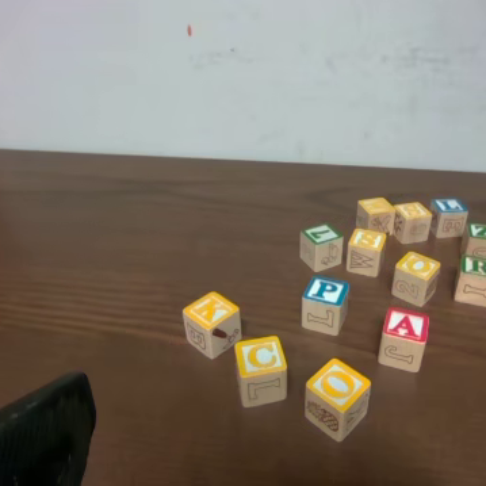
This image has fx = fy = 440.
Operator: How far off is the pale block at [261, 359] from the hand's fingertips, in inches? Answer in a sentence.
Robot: The pale block at [261, 359] is 7.5 in away.
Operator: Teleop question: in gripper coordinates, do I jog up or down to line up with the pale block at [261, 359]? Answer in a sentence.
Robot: You'd move down.
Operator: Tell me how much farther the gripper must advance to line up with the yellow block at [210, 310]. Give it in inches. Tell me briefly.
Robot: 7.5 in in the pointing direction.
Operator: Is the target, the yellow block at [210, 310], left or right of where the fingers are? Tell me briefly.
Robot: Hmm, left.
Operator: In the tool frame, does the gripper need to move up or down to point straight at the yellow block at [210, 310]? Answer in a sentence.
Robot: It's down.
